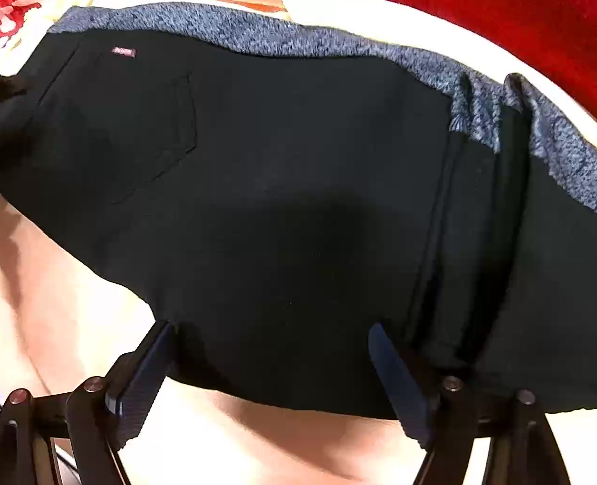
Using depth, how far is the back pocket seen at (154, 132) from the small pink label seen at (123, 52)?
[A] 3.1 inches
[B] 5.3 inches
[C] 1.8 inches
[D] 1.1 inches
[A] 3.1 inches
whats closer to the camera the spot at pixel (321, 17) or the small pink label seen at (123, 52)
[A] the small pink label seen at (123, 52)
[B] the spot at pixel (321, 17)
[A] the small pink label seen at (123, 52)
The spot at pixel (121, 85) — depth?
[A] 5.4 inches
[B] 2.7 inches
[A] 5.4 inches
How far is the spot at pixel (121, 85) from the spot at pixel (458, 250)?
[A] 14.8 inches
[B] 8.1 inches
[B] 8.1 inches
What distance is the spot at pixel (152, 286) from the camera at?
[A] 5.0 inches
[B] 2.4 inches
[A] 5.0 inches
camera to the back pocket seen at (154, 132) distance pls
[A] 5.4 inches
[B] 0.8 inches
[C] 2.8 inches
[D] 1.5 inches
[A] 5.4 inches
What is the distance between the camera and the spot at pixel (367, 153)?
[A] 3.0 inches
[B] 8.1 inches
[C] 1.9 inches
[D] 5.0 inches
[D] 5.0 inches
